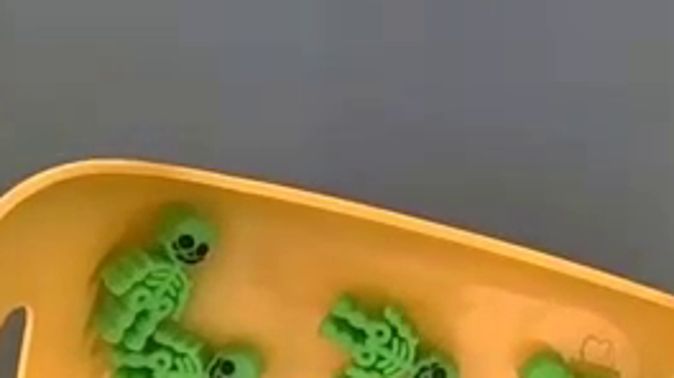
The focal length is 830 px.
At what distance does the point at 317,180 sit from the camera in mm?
196

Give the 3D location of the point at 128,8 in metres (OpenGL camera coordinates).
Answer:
(-0.046, 0.040, -0.198)

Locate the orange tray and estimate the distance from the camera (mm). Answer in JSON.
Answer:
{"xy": [16, 243], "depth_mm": 154}

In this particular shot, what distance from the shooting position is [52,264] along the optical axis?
0.169 meters

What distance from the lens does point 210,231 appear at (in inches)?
7.47

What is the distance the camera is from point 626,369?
0.186m

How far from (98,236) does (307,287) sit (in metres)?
0.048

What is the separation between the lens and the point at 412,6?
19.1 cm

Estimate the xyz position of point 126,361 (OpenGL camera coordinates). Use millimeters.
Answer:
(-48, -40, -193)

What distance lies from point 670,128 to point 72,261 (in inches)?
5.28

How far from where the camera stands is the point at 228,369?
0.192 metres

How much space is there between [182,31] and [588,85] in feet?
0.304

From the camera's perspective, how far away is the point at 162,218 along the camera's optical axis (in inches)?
7.45

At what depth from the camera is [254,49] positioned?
0.196 meters

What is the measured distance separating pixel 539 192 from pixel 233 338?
81mm
